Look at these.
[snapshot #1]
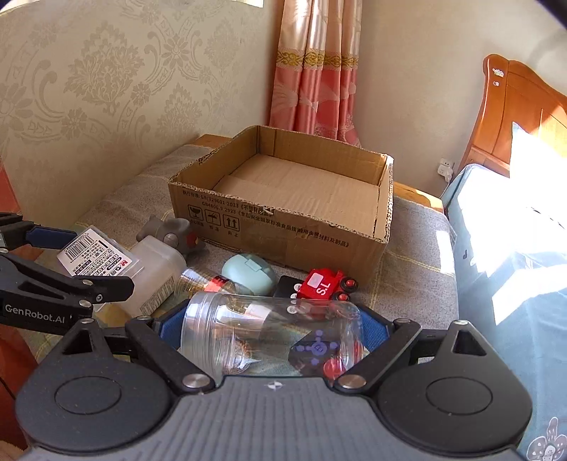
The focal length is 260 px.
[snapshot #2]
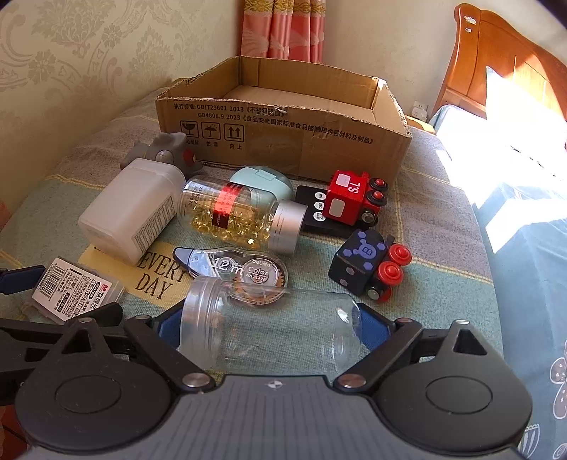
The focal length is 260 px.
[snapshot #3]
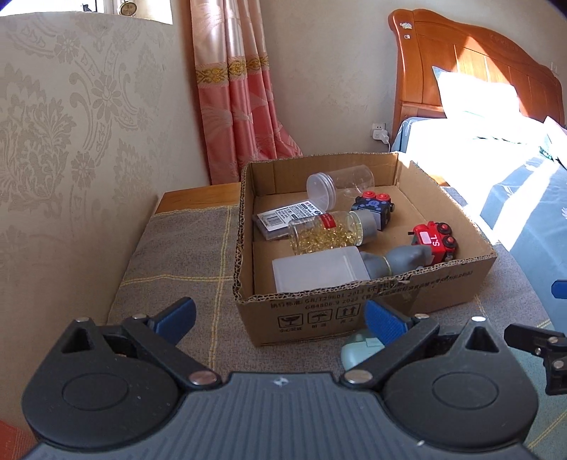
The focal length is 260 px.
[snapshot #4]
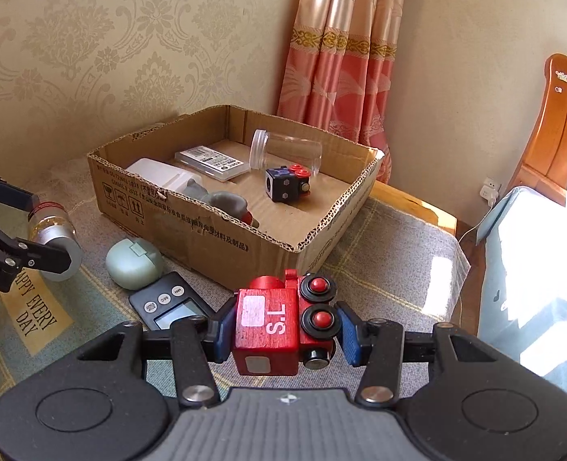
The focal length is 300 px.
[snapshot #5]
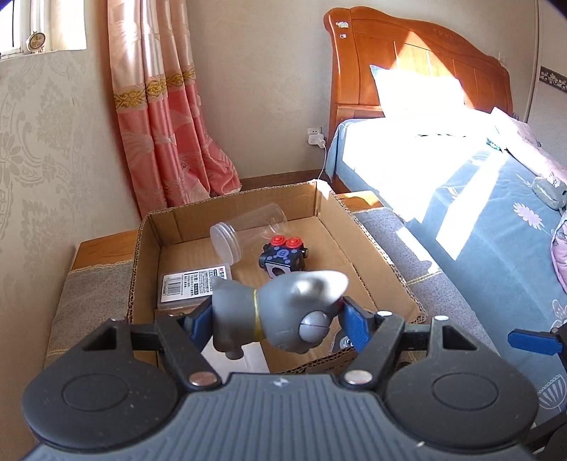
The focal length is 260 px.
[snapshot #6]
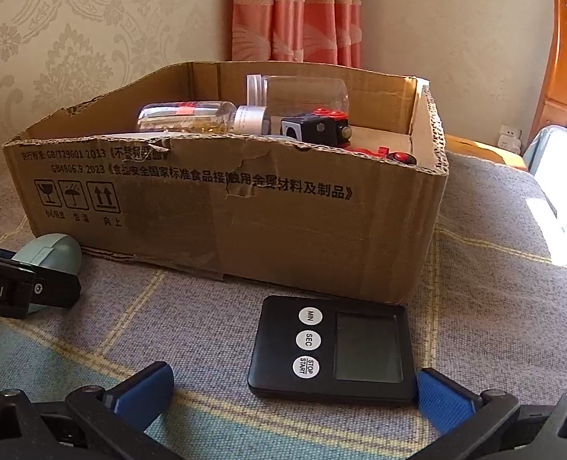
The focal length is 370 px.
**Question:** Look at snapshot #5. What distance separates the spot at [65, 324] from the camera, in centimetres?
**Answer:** 25.4

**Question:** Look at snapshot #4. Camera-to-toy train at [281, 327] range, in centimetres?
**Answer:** 11.2

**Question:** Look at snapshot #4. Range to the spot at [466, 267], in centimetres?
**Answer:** 36.6

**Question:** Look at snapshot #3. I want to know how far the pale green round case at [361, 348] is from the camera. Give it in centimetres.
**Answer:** 20.5

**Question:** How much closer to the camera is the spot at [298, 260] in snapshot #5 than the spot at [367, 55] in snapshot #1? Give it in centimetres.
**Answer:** 74.7

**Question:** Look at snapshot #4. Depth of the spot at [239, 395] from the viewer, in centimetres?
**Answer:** 5.6

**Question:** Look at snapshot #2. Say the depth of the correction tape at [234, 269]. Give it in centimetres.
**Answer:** 18.4

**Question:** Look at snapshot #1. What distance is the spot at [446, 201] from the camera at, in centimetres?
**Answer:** 114.6

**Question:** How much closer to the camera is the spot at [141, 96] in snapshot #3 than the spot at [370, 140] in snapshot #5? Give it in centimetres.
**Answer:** 64.4

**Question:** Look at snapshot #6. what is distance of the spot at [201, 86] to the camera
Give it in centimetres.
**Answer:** 38.9

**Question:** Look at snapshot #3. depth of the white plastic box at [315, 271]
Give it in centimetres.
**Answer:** 23.0

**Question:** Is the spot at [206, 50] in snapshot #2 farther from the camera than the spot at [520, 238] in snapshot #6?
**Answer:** yes

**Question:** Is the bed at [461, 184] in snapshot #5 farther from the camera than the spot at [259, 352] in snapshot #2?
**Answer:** yes

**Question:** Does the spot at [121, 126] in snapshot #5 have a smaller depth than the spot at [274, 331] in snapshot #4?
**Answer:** no

